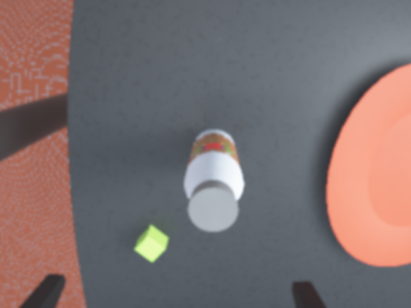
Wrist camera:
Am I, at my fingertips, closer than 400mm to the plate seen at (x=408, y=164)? yes
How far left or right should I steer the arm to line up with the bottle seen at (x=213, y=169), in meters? 0.016m to the right or so.
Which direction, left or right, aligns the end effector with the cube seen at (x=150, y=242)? Left!
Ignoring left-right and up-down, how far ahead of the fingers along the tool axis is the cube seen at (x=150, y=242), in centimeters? Looks like 18.3cm.
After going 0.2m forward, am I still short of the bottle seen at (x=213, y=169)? no
